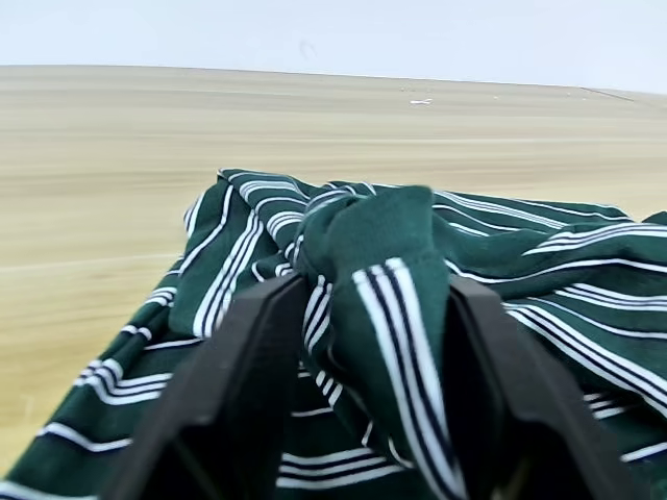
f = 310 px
lens-to-surface at x=616, y=249 distance (meters):
0.133
nearest to cam (the surface at x=136, y=99|the surface at x=472, y=45):
surface at x=136, y=99
viewer distance to the surface at x=211, y=127 (meters):
0.334
depth of the surface at x=542, y=351 (meters):
0.061
distance between the surface at x=46, y=455 and the surface at x=211, y=127 (meters):
0.320
